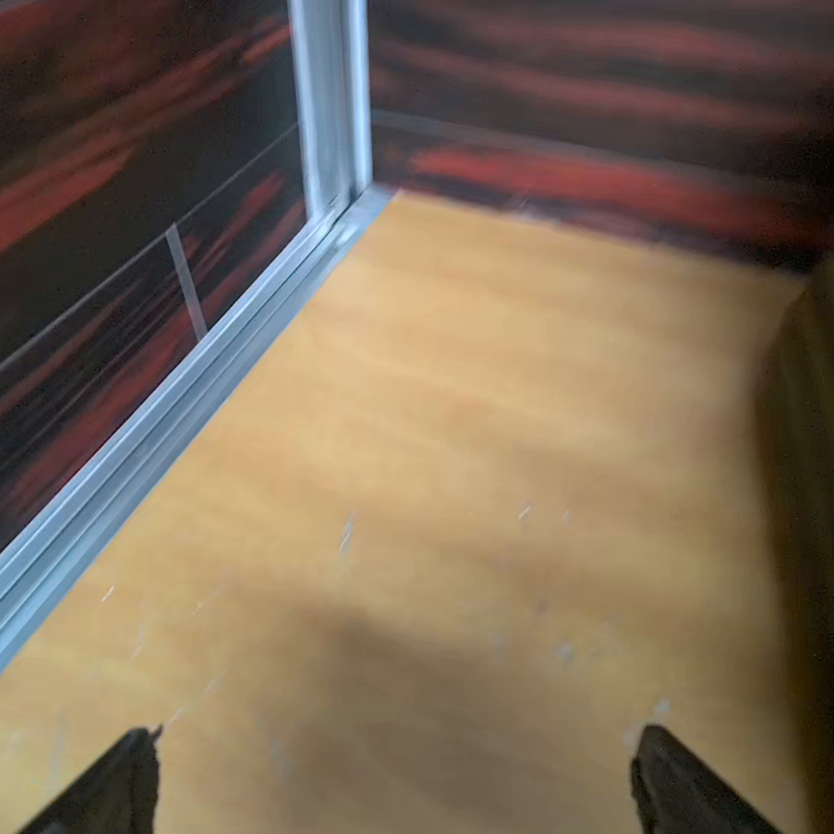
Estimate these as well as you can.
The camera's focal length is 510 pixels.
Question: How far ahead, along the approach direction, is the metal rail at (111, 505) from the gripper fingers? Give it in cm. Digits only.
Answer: 17.4

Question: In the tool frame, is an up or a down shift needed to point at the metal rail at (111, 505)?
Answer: down

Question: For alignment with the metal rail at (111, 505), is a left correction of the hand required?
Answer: yep

